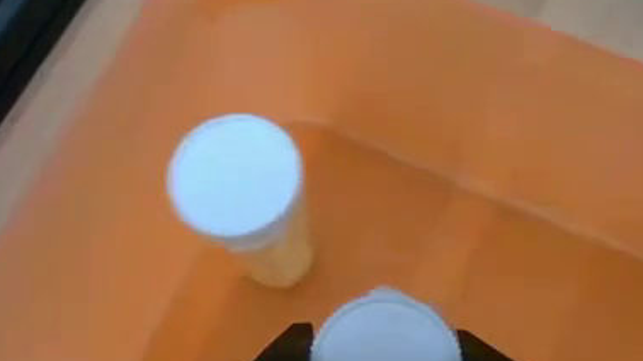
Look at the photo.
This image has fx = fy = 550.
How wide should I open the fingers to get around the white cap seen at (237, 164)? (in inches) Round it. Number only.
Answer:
1
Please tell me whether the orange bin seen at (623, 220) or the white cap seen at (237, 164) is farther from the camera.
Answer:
orange bin
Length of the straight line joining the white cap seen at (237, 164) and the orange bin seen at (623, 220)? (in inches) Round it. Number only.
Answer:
5
